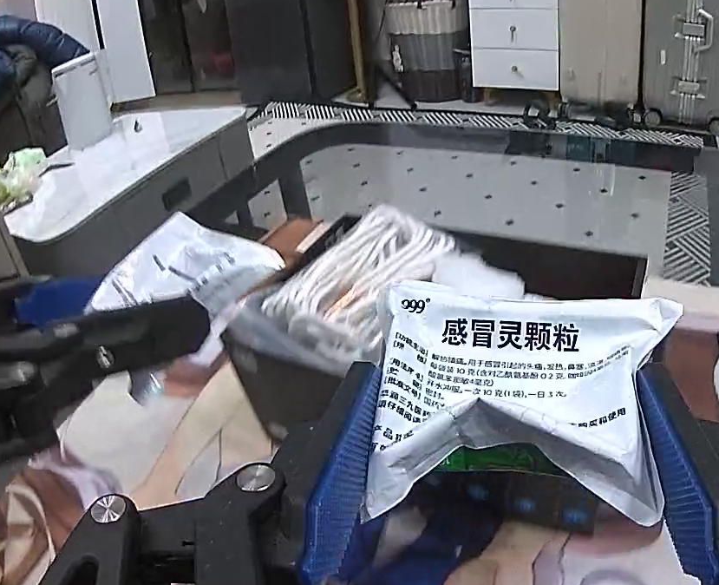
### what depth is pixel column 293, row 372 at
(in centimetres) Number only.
23

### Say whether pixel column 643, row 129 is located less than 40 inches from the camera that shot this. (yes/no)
No

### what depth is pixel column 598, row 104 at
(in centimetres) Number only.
172

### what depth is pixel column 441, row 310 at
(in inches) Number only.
5

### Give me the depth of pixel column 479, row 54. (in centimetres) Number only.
186

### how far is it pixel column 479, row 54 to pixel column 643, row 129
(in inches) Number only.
27

